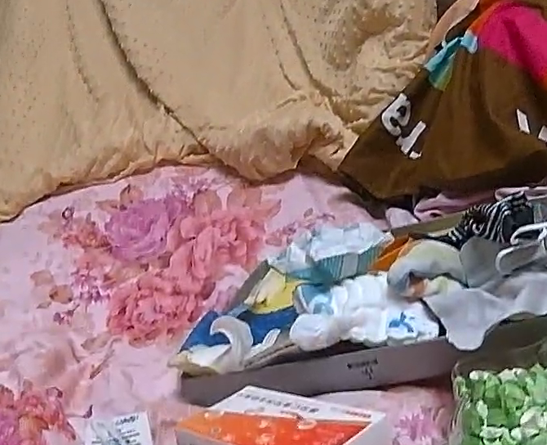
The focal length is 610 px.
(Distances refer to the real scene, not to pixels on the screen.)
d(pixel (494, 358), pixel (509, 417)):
58 mm
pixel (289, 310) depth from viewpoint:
656 mm
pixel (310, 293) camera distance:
487 mm
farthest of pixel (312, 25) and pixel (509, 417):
Pixel (312, 25)
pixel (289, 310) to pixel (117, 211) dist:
357 mm
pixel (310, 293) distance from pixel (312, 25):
770 mm
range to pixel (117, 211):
883 mm
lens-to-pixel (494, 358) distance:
373 mm
